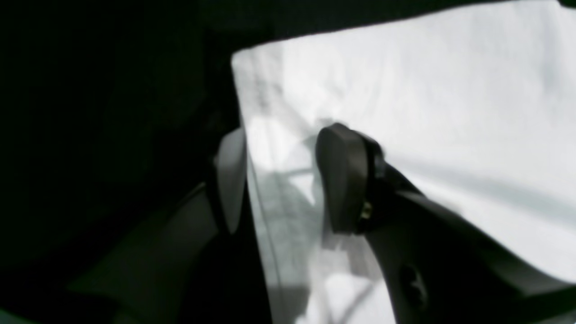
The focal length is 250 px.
[request] Pixel column 303, row 33 — depth? Roughly is fine.
[reply] 115 mm
[request] How much is the distance from pixel column 496, row 20 to pixel column 271, row 151? Roughly is fine.
[reply] 113 mm
[request] How far is pixel column 271, row 151 from me, looking through this camera? Roughly is fine.
[reply] 119 mm
